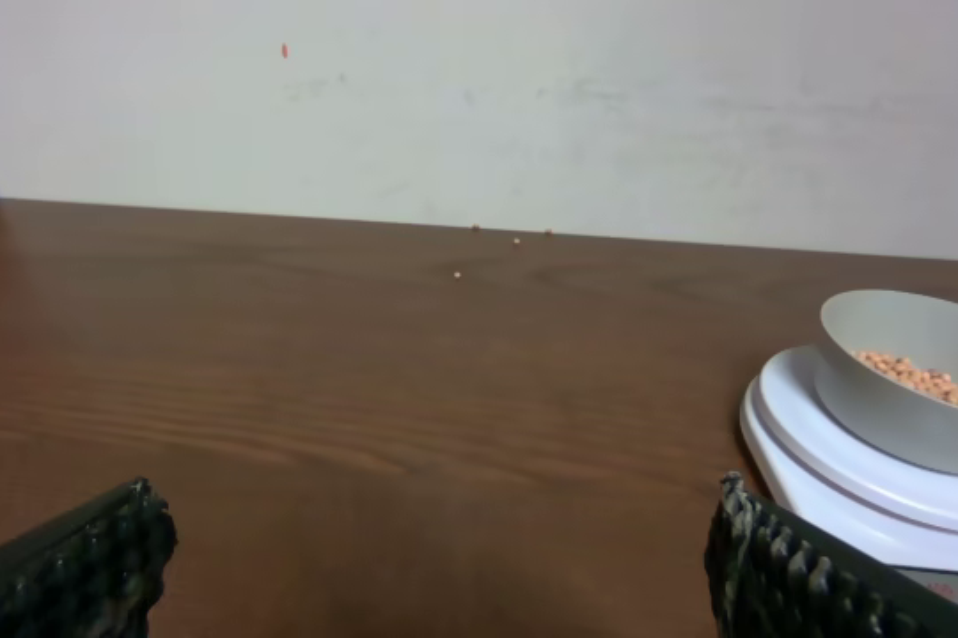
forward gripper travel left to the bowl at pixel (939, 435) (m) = 0.14
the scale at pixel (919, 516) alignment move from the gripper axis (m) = right 0.22 and down 0.13
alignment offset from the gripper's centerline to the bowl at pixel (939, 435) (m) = right 0.23 and down 0.09
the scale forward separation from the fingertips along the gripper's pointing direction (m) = 0.13
